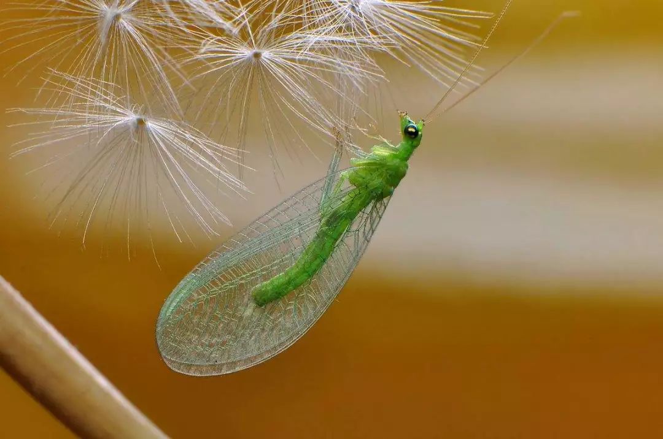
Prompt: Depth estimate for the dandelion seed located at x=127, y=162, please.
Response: roughly 4.3 cm

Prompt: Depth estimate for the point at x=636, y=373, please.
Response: roughly 6.2 cm

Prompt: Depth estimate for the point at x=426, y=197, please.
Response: roughly 6.1 cm

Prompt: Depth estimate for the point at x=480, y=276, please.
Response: roughly 6.2 cm

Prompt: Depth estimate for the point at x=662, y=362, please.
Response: roughly 6.3 cm

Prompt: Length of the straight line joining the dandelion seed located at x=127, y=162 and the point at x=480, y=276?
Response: roughly 2.9 cm

